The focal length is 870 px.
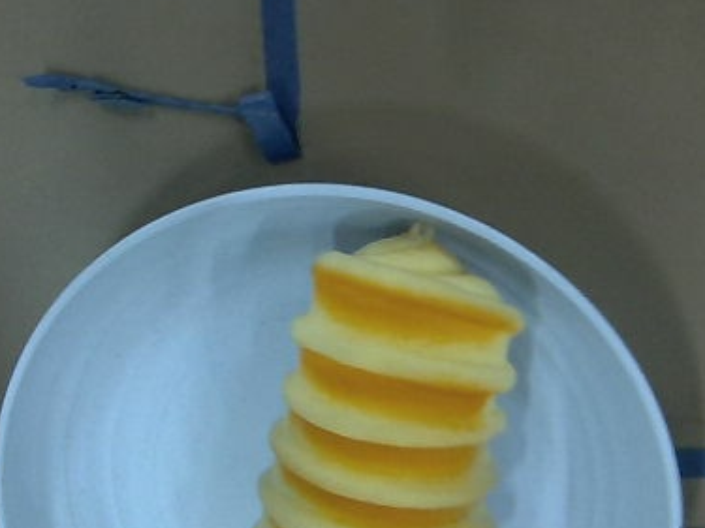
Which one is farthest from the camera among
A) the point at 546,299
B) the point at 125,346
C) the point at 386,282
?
the point at 125,346

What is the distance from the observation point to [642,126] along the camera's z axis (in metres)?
0.242

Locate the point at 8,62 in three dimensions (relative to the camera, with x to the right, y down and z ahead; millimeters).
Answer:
(-104, -61, 260)

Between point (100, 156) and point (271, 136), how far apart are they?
5.4cm

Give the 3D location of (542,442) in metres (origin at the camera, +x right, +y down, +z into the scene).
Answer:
(0.057, 0.054, 0.264)

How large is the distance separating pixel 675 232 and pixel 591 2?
69 millimetres

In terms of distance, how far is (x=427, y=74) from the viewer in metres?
0.246

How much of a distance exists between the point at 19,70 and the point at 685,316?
0.210 metres

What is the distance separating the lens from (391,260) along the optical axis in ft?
0.747

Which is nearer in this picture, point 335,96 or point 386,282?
point 386,282

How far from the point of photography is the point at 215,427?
0.275 m

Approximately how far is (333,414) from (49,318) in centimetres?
8.6

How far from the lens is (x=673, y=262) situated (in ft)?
0.823

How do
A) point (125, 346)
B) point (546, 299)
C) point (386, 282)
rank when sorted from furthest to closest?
point (125, 346) → point (546, 299) → point (386, 282)

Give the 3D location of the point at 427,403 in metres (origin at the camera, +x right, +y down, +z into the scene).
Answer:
(0.019, 0.035, 0.220)

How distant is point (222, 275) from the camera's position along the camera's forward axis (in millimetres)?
260

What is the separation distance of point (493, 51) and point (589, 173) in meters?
0.044

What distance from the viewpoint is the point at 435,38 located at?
0.243 metres

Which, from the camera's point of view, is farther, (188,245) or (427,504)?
(188,245)

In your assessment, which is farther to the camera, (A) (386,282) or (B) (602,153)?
(B) (602,153)

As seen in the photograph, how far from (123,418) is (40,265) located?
0.055 meters

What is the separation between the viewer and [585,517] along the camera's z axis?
0.261 metres

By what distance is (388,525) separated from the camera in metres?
0.226
